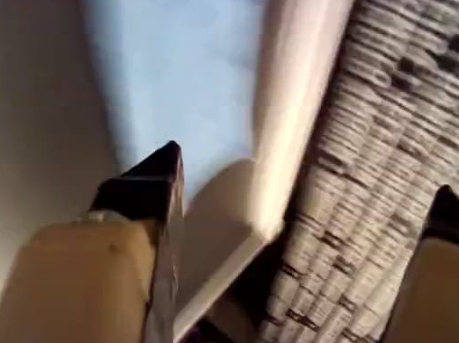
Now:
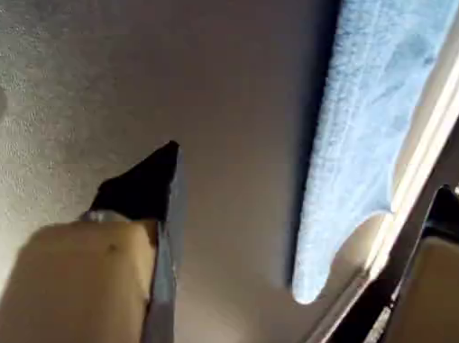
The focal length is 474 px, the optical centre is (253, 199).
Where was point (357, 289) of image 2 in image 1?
[252, 249]
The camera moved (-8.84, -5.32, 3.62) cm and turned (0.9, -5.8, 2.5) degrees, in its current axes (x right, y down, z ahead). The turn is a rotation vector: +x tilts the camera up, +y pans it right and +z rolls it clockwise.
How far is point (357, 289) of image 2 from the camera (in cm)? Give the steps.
In image 1: (252, 249)
Lens distortion: small
Without the rotation = (252, 249) rotated by (-0.9, 5.8, -2.5) degrees = (303, 256)
Parallax in x = 303 - 357 = -54 px
Pixels from centre = 303 - 253 = 50 px
Depth = (focal length × move right - pixels from centre × move ahead) / parallax = (474 × (-8.84) - 50 × 3.62) / (-54) = (-4190.16 - 181) / (-54) = -4371.16 / (-54) = 80.9 cm
